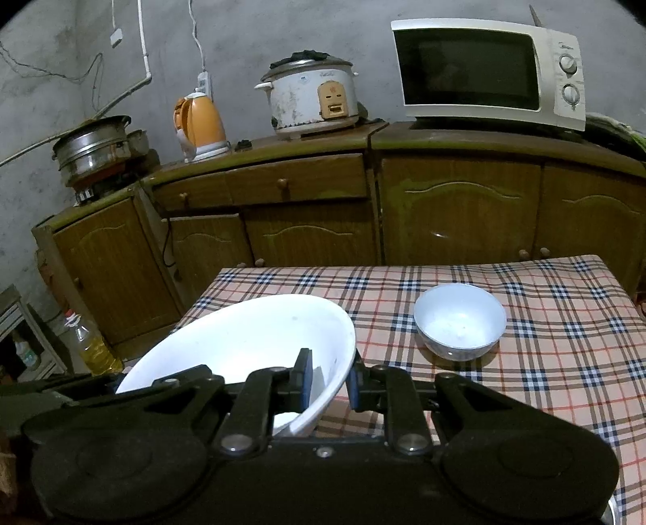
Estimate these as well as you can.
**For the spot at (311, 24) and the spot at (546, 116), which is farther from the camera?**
Between the spot at (311, 24) and the spot at (546, 116), the more distant from the lens is the spot at (311, 24).

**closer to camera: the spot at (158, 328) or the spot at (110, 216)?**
Of the spot at (158, 328) and the spot at (110, 216), the camera is closer to the spot at (110, 216).

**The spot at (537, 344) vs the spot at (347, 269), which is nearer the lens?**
Checking the spot at (537, 344) against the spot at (347, 269), the one with less depth is the spot at (537, 344).

